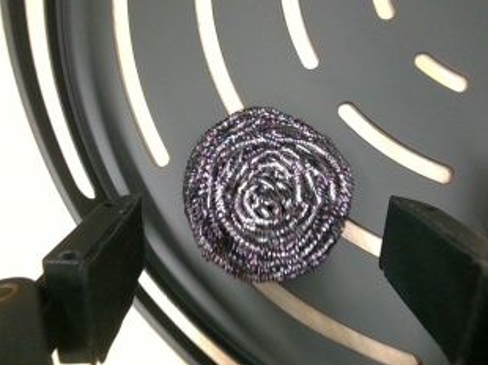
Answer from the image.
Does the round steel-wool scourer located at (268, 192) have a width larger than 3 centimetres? yep
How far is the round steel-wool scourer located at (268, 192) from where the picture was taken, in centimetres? The estimated depth of the round steel-wool scourer located at (268, 192) from the camera is 11.1 centimetres.
